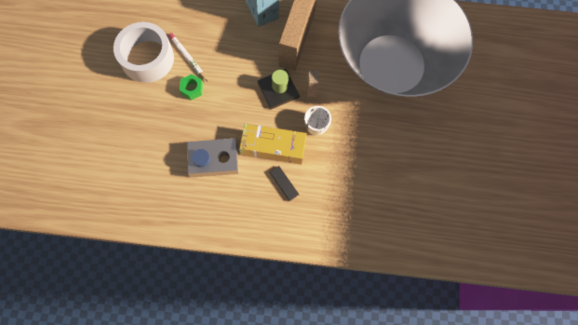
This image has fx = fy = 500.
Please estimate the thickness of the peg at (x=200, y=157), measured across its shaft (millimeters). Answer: 29 mm.
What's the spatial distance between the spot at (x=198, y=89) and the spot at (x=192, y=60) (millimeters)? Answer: 67 mm.
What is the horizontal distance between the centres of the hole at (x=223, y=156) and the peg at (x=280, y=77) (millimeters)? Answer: 171 mm.
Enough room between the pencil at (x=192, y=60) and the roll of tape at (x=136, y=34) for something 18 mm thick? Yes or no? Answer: No.
